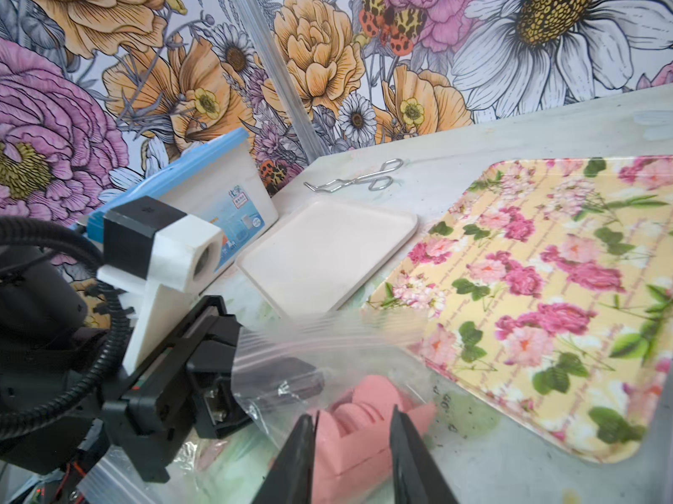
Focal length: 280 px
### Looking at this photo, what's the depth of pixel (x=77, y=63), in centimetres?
57.3 cm

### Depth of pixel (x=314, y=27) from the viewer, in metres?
0.703 m

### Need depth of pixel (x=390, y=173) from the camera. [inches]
22.0 in

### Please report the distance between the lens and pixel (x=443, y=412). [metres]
0.198 m

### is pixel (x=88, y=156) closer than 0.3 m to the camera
No

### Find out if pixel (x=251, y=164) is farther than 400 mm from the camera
Yes

